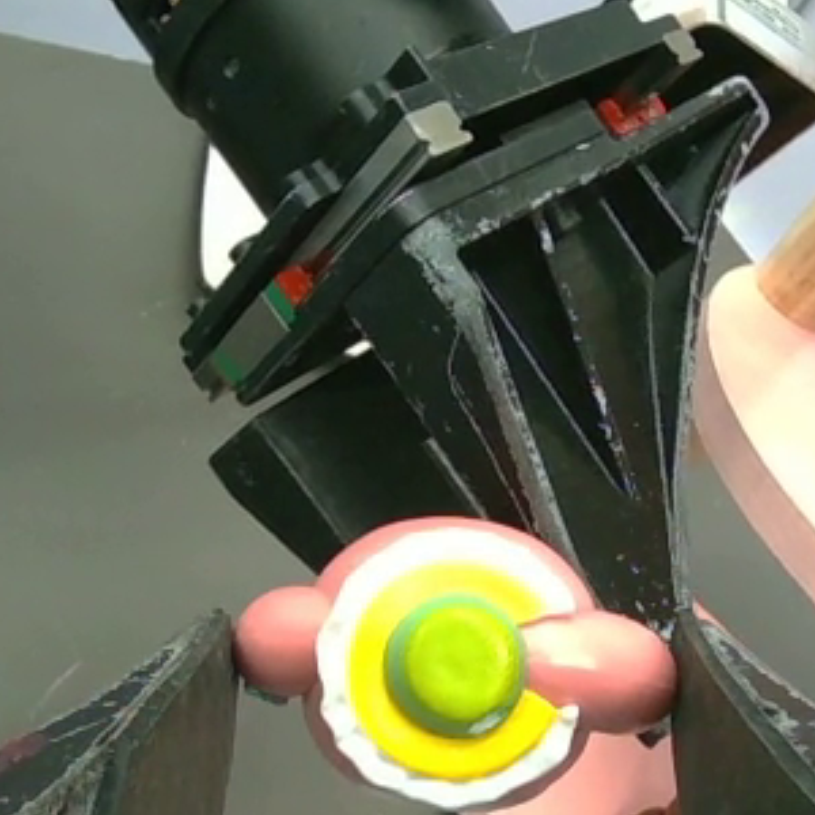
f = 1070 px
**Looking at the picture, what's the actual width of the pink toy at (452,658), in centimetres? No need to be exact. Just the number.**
4

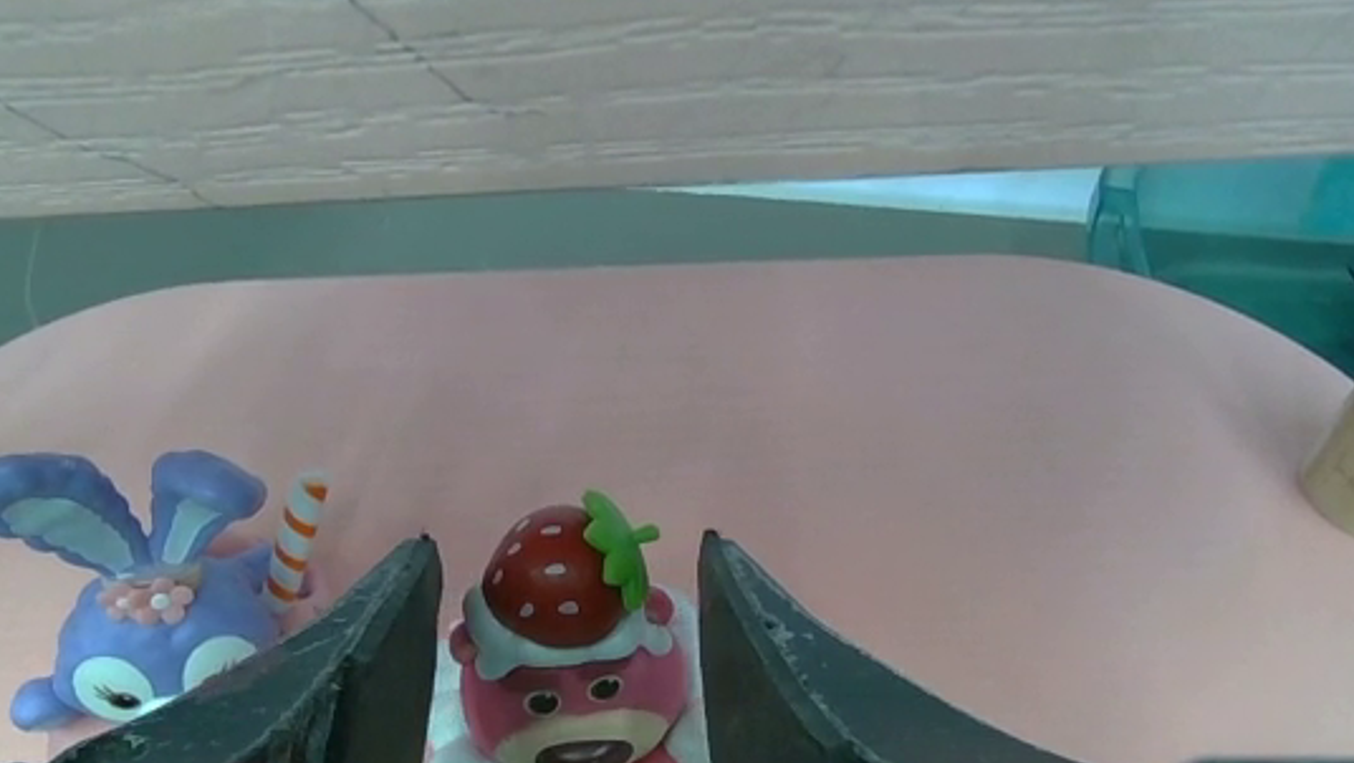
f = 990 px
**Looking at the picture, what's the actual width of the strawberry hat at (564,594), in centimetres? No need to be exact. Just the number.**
3

